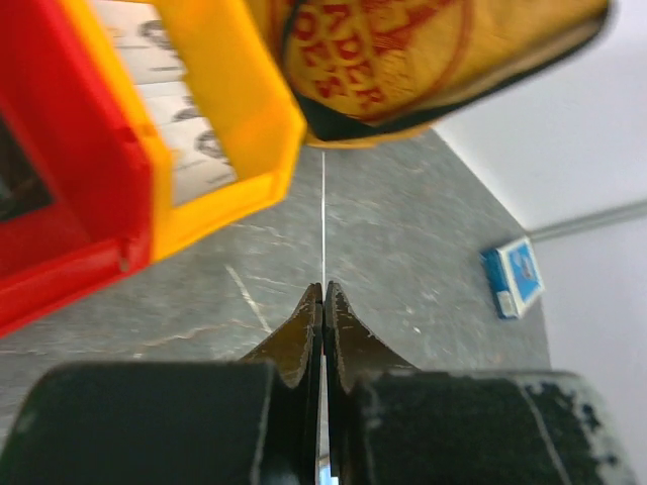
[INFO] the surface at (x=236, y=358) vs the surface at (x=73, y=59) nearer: The surface at (x=73, y=59)
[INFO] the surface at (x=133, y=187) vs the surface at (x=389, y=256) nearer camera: The surface at (x=133, y=187)
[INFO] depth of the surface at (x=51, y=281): 170 mm
